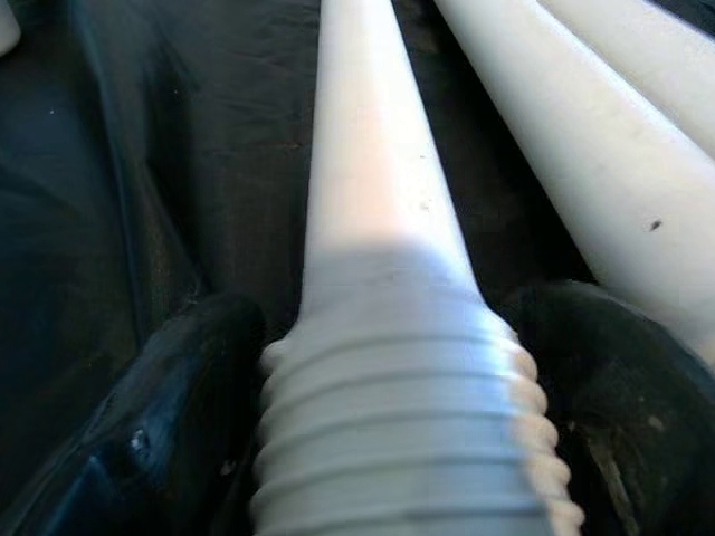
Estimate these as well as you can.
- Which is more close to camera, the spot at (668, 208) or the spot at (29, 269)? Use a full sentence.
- In the comparison between the spot at (668, 208) and the spot at (29, 269), the closer to the camera is the spot at (668, 208).
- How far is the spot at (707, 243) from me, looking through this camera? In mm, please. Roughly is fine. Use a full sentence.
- The depth of the spot at (707, 243) is 76 millimeters.
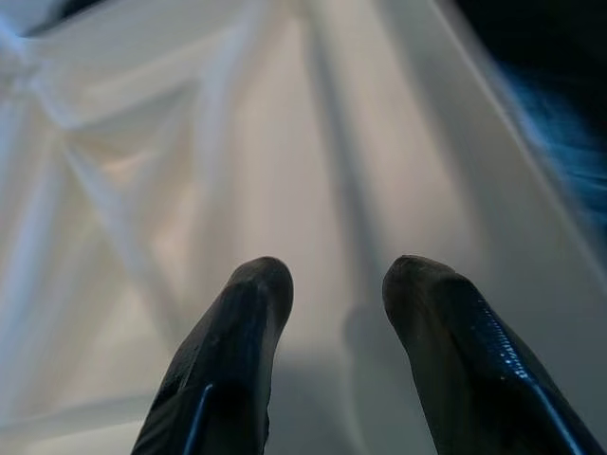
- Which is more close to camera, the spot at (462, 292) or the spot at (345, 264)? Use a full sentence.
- In the comparison between the spot at (462, 292) and the spot at (345, 264), the closer to the camera is the spot at (462, 292).
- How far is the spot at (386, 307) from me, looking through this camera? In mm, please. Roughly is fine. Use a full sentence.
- The depth of the spot at (386, 307) is 101 millimeters.
